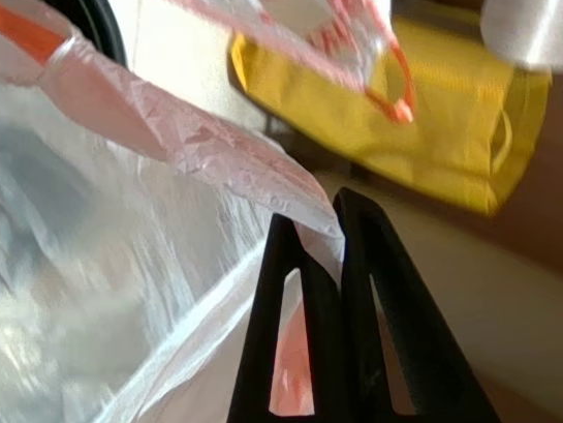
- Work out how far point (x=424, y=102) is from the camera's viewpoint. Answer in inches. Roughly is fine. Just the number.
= 31
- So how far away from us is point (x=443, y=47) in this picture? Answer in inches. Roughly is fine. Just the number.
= 30
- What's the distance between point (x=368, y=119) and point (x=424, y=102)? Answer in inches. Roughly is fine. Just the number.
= 4
